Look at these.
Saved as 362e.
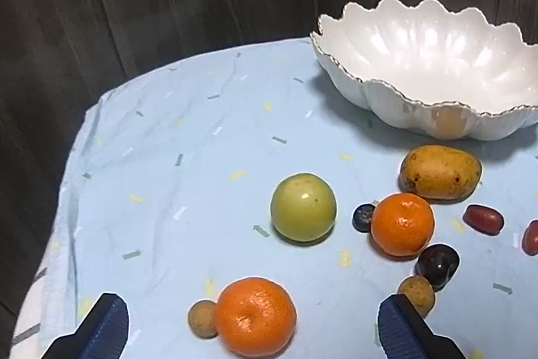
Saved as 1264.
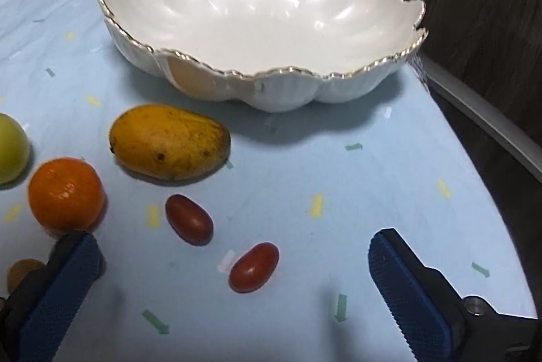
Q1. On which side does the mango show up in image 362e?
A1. right

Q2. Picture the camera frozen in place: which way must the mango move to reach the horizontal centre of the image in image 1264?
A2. right

